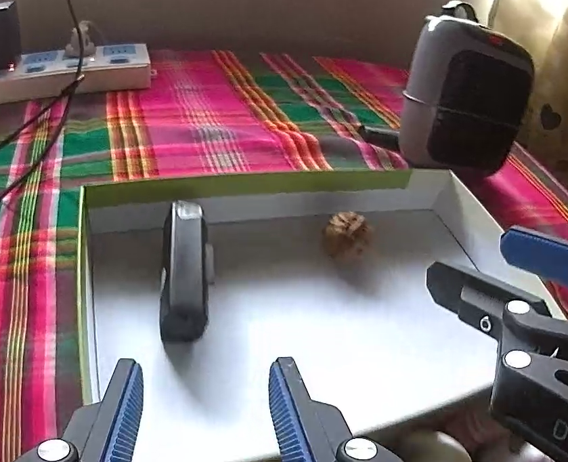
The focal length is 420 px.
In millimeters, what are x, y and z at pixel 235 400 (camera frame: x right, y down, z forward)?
(-18, 69, 160)

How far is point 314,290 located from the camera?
0.215m

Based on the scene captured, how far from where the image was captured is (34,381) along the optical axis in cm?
14.3

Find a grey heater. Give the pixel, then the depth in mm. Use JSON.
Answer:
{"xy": [462, 101], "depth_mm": 297}

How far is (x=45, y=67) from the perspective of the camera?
32.4 centimetres

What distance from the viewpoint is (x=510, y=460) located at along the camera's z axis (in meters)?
0.147

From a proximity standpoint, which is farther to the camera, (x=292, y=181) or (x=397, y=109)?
(x=397, y=109)

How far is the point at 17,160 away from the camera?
25.3 centimetres

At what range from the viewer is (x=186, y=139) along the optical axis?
299 millimetres

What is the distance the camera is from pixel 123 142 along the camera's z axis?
0.282 meters

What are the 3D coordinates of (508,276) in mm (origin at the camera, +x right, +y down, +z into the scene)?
(143, 25, 236)

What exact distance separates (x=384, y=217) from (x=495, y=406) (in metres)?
0.192

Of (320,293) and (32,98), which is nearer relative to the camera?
(320,293)

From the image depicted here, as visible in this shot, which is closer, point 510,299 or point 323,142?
point 510,299

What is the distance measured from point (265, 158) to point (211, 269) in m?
0.137

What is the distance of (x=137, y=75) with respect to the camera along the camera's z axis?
1.166 feet

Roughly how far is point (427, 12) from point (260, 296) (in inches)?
25.03

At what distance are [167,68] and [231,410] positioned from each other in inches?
14.80

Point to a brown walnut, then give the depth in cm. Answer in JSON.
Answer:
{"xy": [346, 236], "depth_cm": 22.2}
